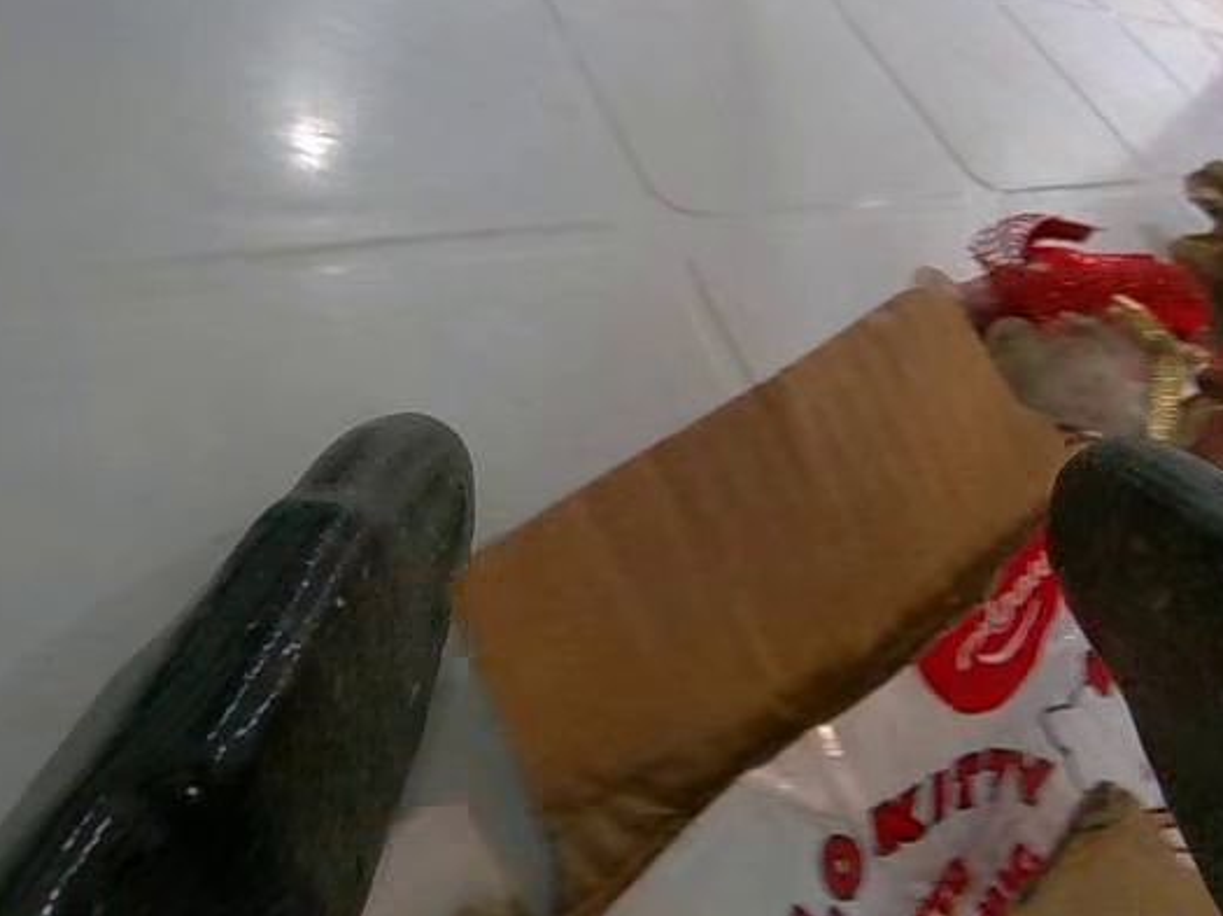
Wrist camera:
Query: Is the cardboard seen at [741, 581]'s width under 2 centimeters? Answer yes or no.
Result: No.
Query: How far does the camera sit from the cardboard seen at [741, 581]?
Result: About 10.7 centimeters.
